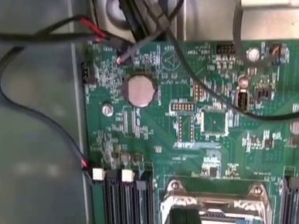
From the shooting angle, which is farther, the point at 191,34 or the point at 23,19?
the point at 191,34

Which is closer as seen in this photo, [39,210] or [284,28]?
[39,210]

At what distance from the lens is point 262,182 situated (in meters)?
0.20

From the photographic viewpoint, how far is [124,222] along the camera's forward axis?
0.22 m

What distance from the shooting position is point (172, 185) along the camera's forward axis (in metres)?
0.21

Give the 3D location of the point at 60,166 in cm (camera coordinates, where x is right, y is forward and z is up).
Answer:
(-5.5, 18.7, -3.4)

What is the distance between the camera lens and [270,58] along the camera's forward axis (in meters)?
0.18

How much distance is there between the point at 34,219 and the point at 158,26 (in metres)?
0.12

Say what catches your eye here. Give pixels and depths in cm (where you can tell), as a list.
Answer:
- board [285, 99]: 18.3 cm
- socket [225, 205]: 20.0 cm
- cables [146, 30]

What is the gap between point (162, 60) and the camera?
19.7cm

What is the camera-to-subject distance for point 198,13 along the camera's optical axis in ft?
0.66

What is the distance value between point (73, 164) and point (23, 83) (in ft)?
0.24

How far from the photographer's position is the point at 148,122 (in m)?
0.21

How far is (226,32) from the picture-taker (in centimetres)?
19.7

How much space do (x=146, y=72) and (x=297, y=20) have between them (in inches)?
3.88

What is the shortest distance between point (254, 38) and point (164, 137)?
86 millimetres

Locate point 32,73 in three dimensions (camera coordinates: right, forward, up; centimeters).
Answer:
(-6.0, 15.9, 2.0)

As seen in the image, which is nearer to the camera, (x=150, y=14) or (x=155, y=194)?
(x=150, y=14)
